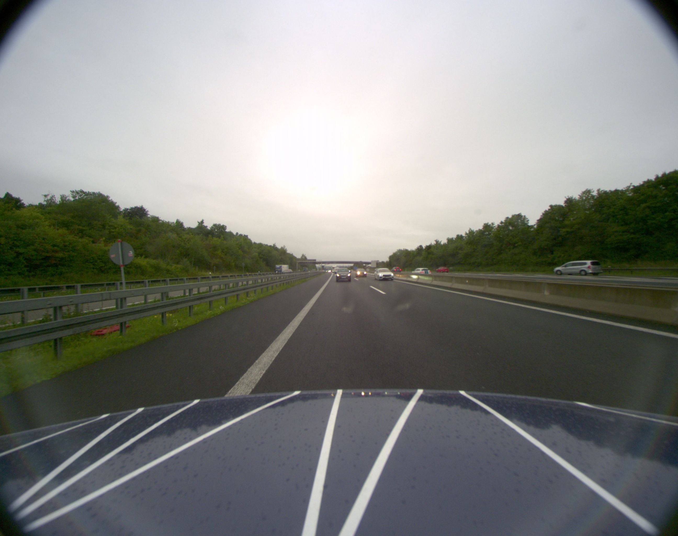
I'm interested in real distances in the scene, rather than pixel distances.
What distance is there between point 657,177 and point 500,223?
82.7 ft

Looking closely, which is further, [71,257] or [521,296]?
[71,257]

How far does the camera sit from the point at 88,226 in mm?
47277

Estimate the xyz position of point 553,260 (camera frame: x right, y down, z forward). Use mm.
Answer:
(35879, -1764, 40036)

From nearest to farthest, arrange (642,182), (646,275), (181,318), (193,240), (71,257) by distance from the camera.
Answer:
(181,318) < (71,257) < (646,275) < (642,182) < (193,240)

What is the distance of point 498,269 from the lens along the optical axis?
164ft

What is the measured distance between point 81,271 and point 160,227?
151ft

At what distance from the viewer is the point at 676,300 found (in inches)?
125

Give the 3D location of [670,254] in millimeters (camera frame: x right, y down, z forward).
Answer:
(37757, -1800, 27236)

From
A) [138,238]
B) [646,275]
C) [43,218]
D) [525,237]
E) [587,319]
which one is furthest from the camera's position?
[138,238]

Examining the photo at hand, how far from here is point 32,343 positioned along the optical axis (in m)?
3.86

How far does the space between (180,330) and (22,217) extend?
23421 millimetres

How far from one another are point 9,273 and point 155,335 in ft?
64.8

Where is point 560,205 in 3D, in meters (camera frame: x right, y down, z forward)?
(40.35, -11.98, 43.62)

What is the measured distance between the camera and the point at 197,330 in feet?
23.0

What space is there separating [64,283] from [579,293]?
31260 millimetres

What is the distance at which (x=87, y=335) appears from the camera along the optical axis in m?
4.64

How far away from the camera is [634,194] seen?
31.8m

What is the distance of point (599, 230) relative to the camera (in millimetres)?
33840

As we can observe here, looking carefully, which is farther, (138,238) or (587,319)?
(138,238)

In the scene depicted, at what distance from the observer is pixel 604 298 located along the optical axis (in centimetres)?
685

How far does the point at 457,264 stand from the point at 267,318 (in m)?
69.8

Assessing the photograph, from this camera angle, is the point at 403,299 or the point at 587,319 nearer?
the point at 587,319
